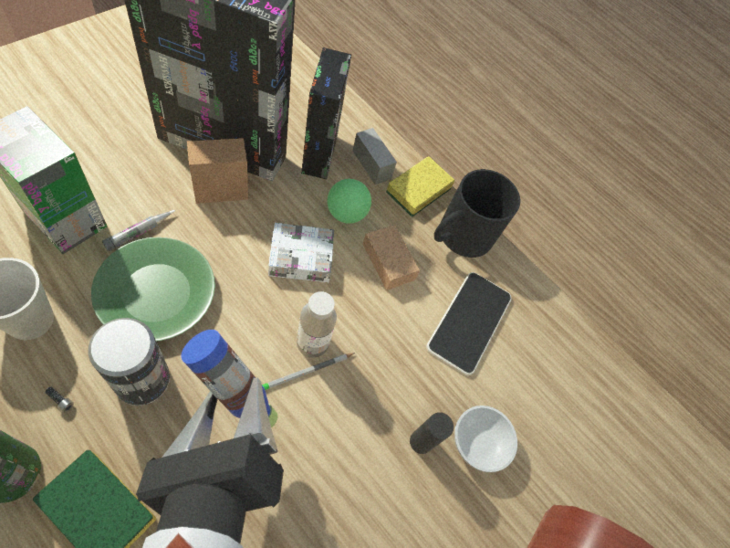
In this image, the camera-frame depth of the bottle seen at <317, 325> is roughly 65 centimetres.
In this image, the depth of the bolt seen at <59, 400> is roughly 64 centimetres.
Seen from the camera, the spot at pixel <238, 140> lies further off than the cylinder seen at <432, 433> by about 15 centimetres.
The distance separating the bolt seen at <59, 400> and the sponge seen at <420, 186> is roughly 58 centimetres.
